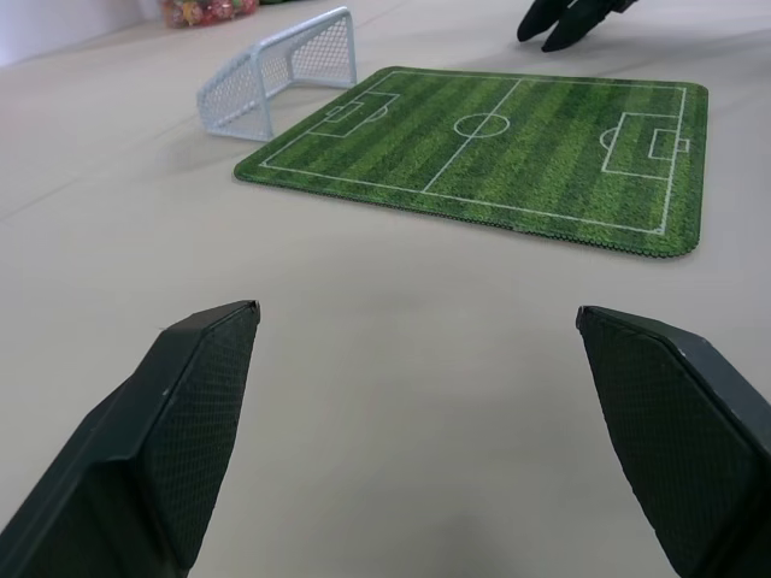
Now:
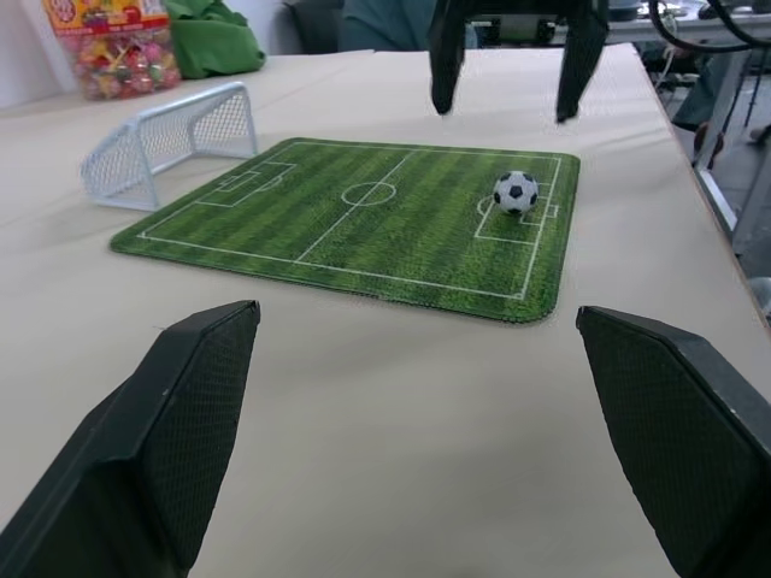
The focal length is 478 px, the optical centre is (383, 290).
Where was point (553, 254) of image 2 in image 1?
[690, 190]
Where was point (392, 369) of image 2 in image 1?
[538, 297]
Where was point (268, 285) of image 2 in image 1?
[399, 215]
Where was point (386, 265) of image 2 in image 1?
[515, 197]
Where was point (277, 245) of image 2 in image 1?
[400, 175]
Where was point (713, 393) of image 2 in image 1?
on the gripper
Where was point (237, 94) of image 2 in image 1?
[341, 20]
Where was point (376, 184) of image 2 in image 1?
[487, 116]
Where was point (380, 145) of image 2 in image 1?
[482, 74]
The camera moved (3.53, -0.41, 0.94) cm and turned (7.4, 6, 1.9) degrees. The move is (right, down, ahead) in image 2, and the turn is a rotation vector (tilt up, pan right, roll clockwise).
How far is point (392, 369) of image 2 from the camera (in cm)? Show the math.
Match in image 1: (538, 297)
Lens distortion: small
With the camera's turn undone = (538, 297) rotated by (-7.4, -6, -1.9) degrees = (487, 354)
Shift in x = 487 - 392 = 95 px
Pixels from centre = 487 - 383 = 104 px
Depth = (focal length * move right - pixels from centre * move ahead) / shift = (478 * 3.53 - 104 * 0.94) / 95 = (1687.34 - 97.76) / 95 = 1589.58 / 95 = 16.7 cm
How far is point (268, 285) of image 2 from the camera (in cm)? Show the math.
Match in image 1: (399, 215)
Lens distortion: small
With the camera's turn undone = (399, 215) rotated by (-7.4, -6, -1.9) degrees = (347, 278)
Shift in x = 347 - 268 = 79 px
Pixels from centre = 347 - 383 = -36 px
Depth = (focal length * move right - pixels from centre * move ahead) / shift = (478 * 3.53 - (-36) * 0.94) / 79 = (1687.34 - (-33.84)) / 79 = 1721.18 / 79 = 21.8 cm
